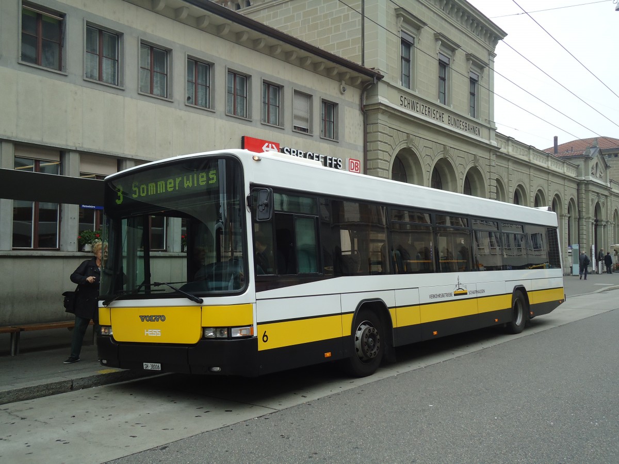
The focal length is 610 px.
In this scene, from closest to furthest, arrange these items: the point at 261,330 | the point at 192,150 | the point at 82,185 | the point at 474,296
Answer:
the point at 261,330, the point at 82,185, the point at 474,296, the point at 192,150

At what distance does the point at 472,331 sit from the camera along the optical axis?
46.8ft

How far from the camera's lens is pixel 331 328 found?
307 inches

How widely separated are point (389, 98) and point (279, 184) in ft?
55.3

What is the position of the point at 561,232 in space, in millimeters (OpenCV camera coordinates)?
(18449, 19, 44688)

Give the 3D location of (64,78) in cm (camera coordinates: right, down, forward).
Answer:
(-519, -327, 1295)

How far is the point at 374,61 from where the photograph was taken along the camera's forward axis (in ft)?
75.1

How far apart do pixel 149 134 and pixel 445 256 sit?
7.86 metres

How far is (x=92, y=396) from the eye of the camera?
7.46 meters

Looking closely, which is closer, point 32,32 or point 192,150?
point 32,32

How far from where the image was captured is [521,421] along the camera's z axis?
5.93 m

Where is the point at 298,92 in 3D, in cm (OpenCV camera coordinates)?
(-36, -450, 1970)

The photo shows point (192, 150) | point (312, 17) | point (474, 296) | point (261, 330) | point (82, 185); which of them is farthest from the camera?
point (312, 17)

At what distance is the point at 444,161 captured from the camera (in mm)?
27531

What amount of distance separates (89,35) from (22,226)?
452 cm

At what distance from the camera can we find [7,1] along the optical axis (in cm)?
1202

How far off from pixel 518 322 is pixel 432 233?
4.51 metres

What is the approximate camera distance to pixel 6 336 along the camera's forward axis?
11.8m

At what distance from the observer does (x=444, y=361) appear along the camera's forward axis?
9.88 metres

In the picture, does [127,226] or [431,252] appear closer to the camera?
[127,226]

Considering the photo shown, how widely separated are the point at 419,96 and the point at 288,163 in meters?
18.8

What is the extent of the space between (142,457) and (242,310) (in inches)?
76.5

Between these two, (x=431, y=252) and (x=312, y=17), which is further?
(x=312, y=17)
